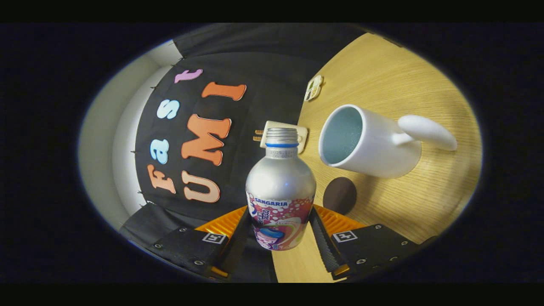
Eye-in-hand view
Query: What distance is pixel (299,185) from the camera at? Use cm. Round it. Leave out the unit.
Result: 10
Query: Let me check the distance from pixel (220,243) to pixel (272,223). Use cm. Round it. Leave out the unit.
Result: 5
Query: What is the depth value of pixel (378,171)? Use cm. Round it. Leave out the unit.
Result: 9
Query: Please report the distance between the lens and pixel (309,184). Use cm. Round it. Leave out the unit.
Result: 11
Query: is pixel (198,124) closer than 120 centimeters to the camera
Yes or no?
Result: Yes.
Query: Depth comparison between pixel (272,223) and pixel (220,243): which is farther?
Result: pixel (272,223)
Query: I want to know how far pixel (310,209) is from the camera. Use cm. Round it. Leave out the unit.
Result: 12
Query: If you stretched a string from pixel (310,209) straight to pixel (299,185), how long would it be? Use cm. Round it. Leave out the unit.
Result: 4
